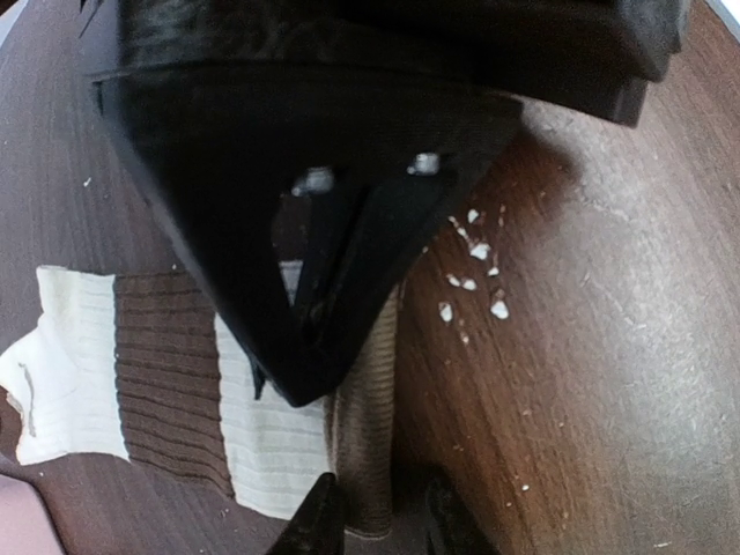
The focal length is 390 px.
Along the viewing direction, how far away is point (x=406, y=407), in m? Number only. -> 0.097
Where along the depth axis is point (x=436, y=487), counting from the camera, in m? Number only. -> 0.083
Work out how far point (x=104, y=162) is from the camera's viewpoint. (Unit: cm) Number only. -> 14.2
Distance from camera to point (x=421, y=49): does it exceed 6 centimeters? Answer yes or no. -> No
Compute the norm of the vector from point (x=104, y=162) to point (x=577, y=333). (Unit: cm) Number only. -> 19.5
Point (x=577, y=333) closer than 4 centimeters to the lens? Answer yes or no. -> No
